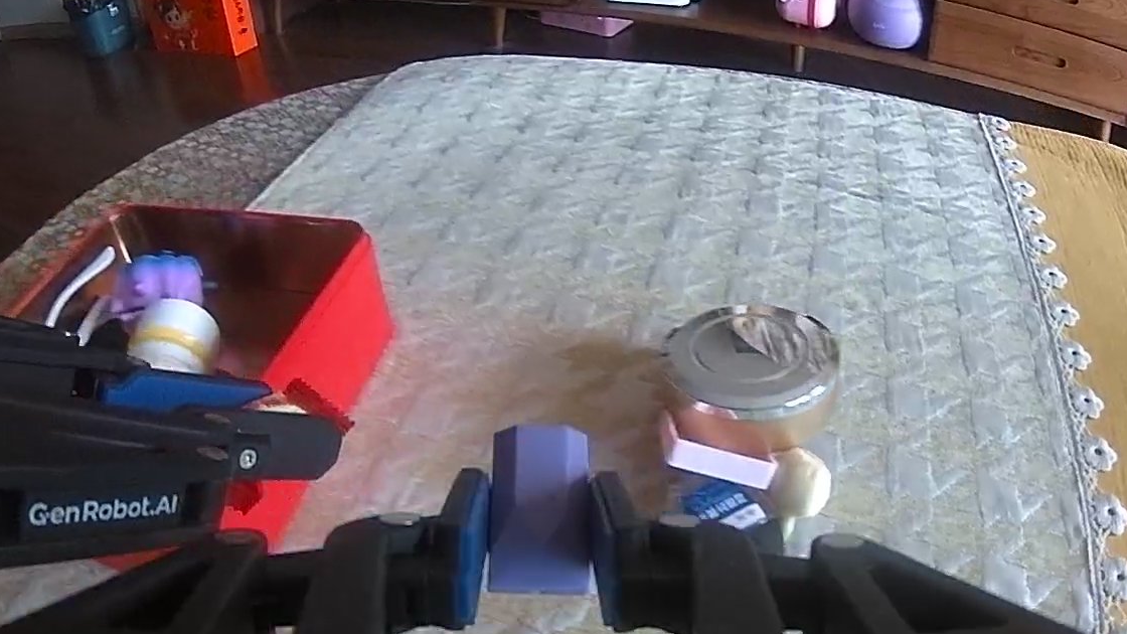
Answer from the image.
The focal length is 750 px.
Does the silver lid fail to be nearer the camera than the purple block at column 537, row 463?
Yes
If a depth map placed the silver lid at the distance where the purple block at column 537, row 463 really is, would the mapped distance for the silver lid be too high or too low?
Too low
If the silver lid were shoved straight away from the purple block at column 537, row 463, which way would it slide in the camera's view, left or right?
Right
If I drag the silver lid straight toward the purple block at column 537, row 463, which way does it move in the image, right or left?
Left
